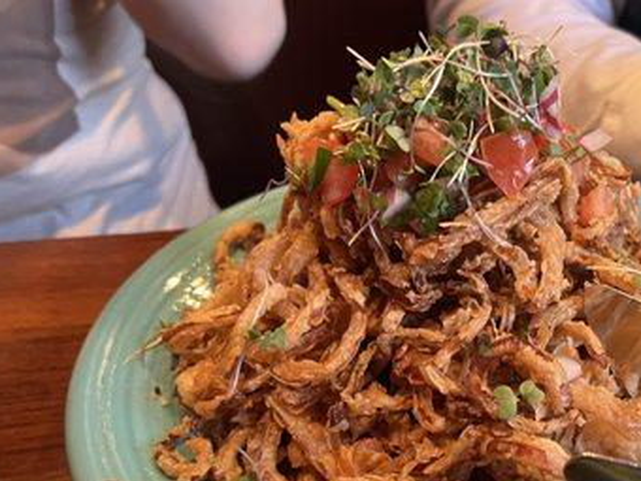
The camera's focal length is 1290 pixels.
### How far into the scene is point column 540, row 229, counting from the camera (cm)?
42.1 cm

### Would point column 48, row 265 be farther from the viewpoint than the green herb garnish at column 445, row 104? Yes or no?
yes

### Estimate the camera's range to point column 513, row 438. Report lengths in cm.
39.0 cm

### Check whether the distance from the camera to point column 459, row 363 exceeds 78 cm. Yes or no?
no

